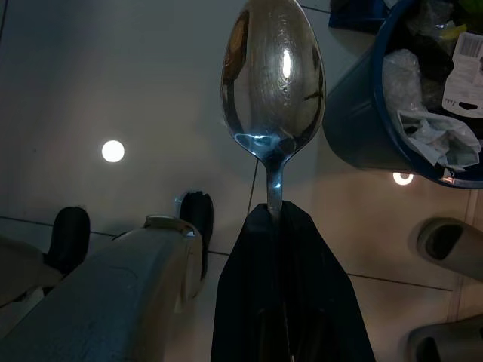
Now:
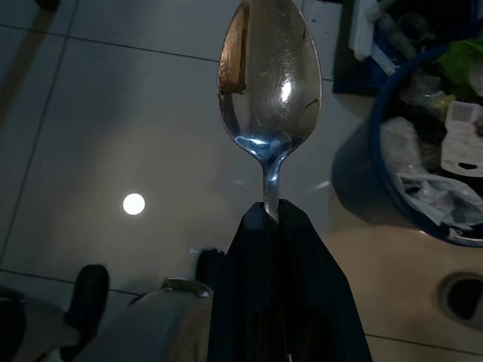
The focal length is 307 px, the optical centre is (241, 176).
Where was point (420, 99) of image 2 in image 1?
[429, 30]
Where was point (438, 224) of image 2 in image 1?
[434, 164]
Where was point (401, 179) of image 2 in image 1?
[401, 116]
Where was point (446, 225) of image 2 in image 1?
[441, 165]
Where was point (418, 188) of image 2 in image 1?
[416, 128]
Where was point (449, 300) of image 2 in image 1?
[425, 242]
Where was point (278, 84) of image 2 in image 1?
moved
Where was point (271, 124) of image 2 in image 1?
moved
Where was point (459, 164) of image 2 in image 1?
[459, 103]
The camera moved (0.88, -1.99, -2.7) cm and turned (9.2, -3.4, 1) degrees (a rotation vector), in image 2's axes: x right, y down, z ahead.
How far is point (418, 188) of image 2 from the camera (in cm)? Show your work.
In image 1: (416, 128)
Lens distortion: small
With the camera's turn undone = (416, 128) rotated by (-9.2, 3.4, -1) degrees = (438, 174)
Shift in x = 438 - 418 = 20 px
Pixels from centre = 438 - 241 = 197 px
Depth = (focal length × move right - pixels from centre × move ahead) / shift = (307 × 0.88 - 197 × (-2.7)) / 20 = (270.16 - (-531.9)) / 20 = 802.06 / 20 = 40.1 cm
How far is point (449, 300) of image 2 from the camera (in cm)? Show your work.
In image 1: (425, 242)
Lens distortion: small
With the camera's turn undone = (425, 242) rotated by (-9.2, 3.4, -1) degrees = (463, 296)
Shift in x = 463 - 449 = 14 px
Pixels from centre = 463 - 241 = 222 px
Depth = (focal length × move right - pixels from centre × move ahead) / shift = (307 × 0.88 - 222 × (-2.7)) / 14 = (270.16 - (-599.4)) / 14 = 869.56 / 14 = 62.1 cm
